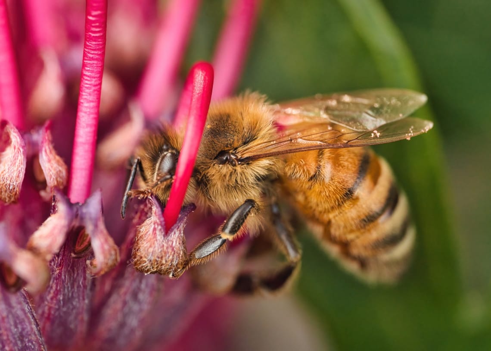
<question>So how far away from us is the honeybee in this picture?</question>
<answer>around 1.9 inches</answer>
